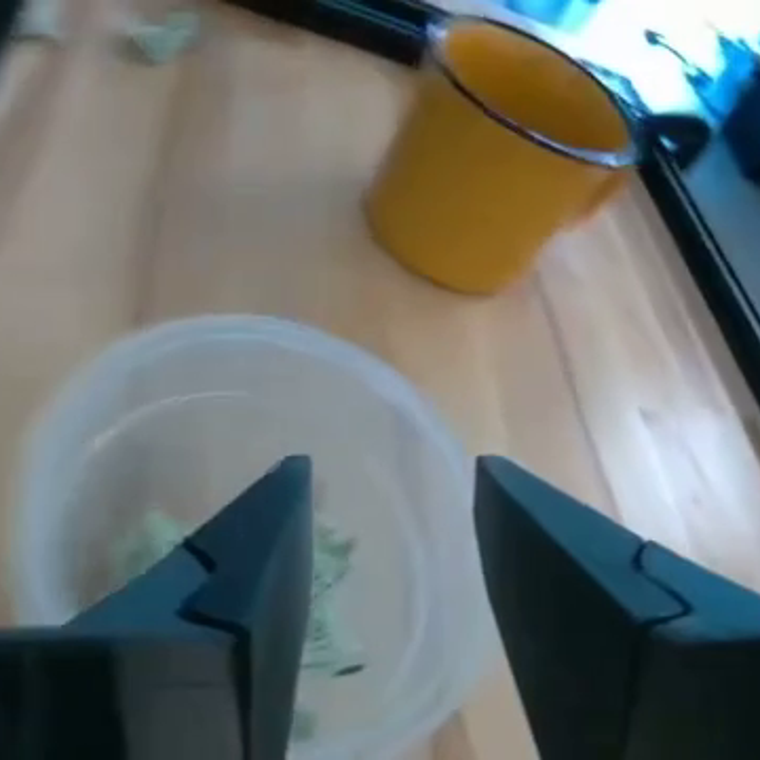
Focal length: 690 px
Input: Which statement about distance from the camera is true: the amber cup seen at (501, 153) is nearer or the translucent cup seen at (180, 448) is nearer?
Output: the translucent cup is nearer
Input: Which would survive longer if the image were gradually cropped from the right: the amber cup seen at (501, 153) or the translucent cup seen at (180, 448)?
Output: the translucent cup
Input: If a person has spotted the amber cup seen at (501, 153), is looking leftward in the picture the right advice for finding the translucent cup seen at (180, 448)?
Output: yes
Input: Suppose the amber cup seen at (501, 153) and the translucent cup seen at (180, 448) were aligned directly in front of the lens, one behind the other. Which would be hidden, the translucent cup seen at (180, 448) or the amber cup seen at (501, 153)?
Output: the amber cup
